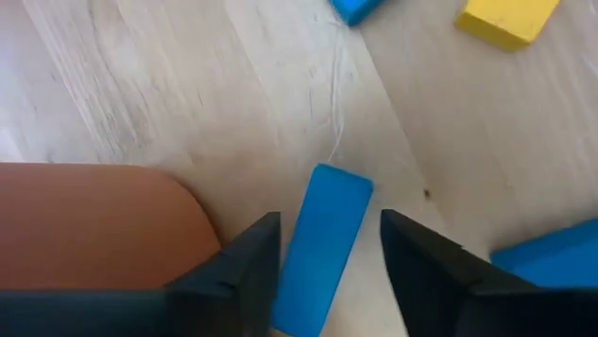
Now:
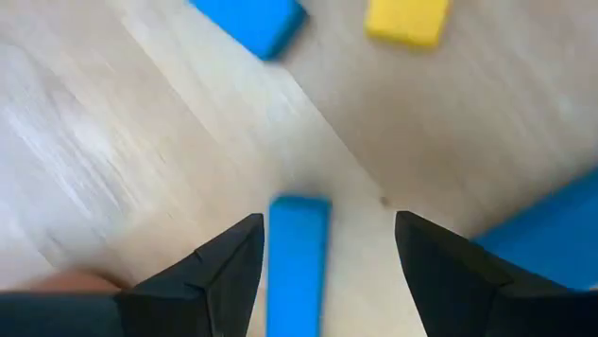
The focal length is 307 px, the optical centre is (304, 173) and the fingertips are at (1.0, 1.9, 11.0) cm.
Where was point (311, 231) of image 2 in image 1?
[352, 204]
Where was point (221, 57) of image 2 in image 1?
[296, 10]
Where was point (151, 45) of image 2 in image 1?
out of view
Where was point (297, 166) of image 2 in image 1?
[345, 139]
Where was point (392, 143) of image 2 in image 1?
[450, 137]
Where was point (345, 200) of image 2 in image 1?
[386, 183]
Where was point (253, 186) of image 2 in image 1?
[293, 149]
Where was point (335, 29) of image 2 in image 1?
[425, 7]
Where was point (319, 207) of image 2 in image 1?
[361, 184]
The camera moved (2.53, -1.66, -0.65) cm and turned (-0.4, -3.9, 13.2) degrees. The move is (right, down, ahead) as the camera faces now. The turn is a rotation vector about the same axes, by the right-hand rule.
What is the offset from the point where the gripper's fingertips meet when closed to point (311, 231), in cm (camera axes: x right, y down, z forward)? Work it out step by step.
In image 1: (352, 204)
Lens distortion: small
Without the rotation = (352, 204) rotated by (0.4, 3.9, -13.2) degrees = (379, 188)
Parallax in x = 379 - 311 = 68 px
Pixels from centre = 379 - 304 = 75 px
Depth = (focal length · move right - pixels from centre · move ahead) / parallax = (307 · 2.53 - 75 · (-0.65)) / 68 = (776.71 - (-48.75)) / 68 = 825.46 / 68 = 12.1 cm
Right of the camera = (x - centre x) · depth / focal length = (311 - 304) · 12.1 / 307 = 0.3 cm
Down from the camera = (y - centre y) · depth / focal length = (231 - 173) · 12.1 / 307 = 2.3 cm
From the fingertips = (right, down, depth) - fingertips = (0.3, 2.3, 12.1) - (1.0, 1.9, 11.0) = (-0.7, 0.4, 1.1) cm
Between the fingers? maybe
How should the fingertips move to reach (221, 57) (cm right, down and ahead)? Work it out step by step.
In image 1: (296, 10)
Lens distortion: small
Without the rotation = (296, 10) rotated by (0.4, 3.9, -13.2) degrees = (279, 12)
Parallax in x = 279 - 221 = 58 px
Pixels from centre = 279 - 304 = -25 px
Depth = (focal length · move right - pixels from centre · move ahead) / parallax = (307 · 2.53 - (-25) · (-0.65)) / 58 = (776.71 - 16.25) / 58 = 760.46 / 58 = 13.1 cm
Right of the camera = (x - centre x) · depth / focal length = (221 - 304) · 13.1 / 307 = -3.5 cm
Down from the camera = (y - centre y) · depth / focal length = (57 - 173) · 13.1 / 307 = -4.9 cm
From the fingertips = (right, down, depth) - fingertips = (-3.5, -4.9, 13.1) - (1.0, 1.9, 11.0) = (-4.5, -6.8, 2.1) cm
Between the fingers? no
